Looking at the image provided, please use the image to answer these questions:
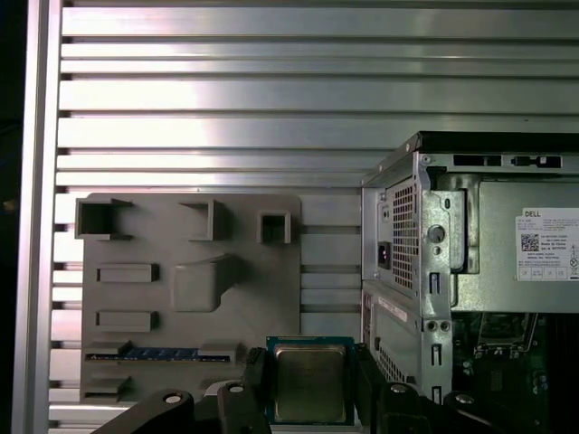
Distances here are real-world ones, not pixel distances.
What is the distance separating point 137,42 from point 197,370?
34.6 centimetres

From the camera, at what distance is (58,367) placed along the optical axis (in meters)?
0.36

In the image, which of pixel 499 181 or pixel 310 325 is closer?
pixel 499 181

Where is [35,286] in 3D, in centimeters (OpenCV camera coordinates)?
(-26.4, 6.7, 36.7)

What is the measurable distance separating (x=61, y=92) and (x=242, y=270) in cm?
27.0

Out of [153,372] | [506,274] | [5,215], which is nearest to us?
[506,274]

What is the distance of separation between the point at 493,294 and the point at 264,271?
0.21 m

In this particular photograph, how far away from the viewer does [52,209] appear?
0.37 metres

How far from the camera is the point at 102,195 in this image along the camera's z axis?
345mm

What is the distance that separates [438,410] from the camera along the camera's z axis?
105 millimetres

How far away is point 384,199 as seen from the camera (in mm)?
324

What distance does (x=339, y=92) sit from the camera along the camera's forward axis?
1.221ft

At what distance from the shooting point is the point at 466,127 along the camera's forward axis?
1.214ft

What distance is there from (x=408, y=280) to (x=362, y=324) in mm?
123

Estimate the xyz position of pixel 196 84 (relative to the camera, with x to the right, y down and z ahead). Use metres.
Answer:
(-0.098, -0.144, 0.374)

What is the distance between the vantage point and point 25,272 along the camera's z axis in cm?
36.5

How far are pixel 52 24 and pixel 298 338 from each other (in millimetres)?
429

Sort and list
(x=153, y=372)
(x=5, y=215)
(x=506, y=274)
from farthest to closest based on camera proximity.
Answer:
1. (x=5, y=215)
2. (x=153, y=372)
3. (x=506, y=274)

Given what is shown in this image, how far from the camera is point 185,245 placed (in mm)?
360

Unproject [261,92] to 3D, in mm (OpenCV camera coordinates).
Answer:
(-29, -134, 373)

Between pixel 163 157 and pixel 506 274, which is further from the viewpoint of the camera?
pixel 163 157

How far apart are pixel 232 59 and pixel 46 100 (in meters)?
0.20

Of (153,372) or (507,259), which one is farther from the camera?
(153,372)
